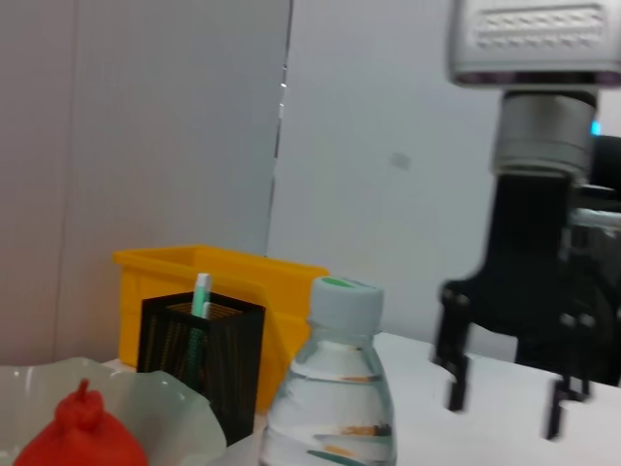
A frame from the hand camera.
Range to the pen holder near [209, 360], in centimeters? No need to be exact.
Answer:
44 centimeters
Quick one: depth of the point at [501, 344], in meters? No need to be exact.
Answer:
0.87 meters
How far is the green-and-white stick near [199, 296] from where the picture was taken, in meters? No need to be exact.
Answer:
0.50 meters
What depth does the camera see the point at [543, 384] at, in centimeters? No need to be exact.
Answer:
73 centimeters
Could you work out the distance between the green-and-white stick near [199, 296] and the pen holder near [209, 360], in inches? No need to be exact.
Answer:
3 inches
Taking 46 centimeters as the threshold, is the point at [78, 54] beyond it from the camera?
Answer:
yep
